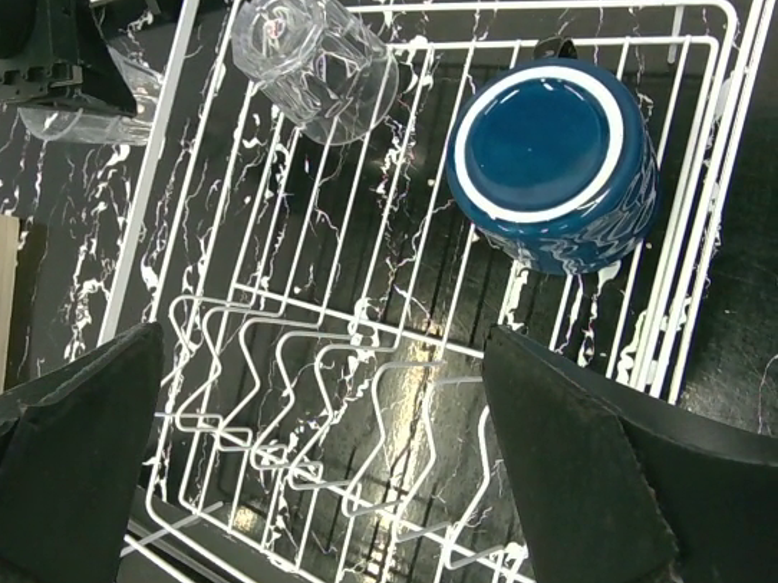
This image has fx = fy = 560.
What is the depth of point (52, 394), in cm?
9.6
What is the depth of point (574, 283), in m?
0.327
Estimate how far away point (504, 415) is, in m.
0.129
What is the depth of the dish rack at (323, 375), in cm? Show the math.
Real size ≈ 39.7 cm
Edge pixels: (175, 188), (696, 313)
Size in the image = √((696 - 175)² + (313 - 188)²) = 536 px
Distance = focal length · real size / size in the image = 560 · 39.7 / 536 = 41.5 cm
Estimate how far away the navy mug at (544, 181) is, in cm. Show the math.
Real size ≈ 8.0 cm
Edge pixels: (489, 237), (631, 95)
Size in the image = √((631 - 489)² + (237 - 95)²) = 201 px
Distance = focal length · real size / size in the image = 560 · 8.0 / 201 = 22.3 cm
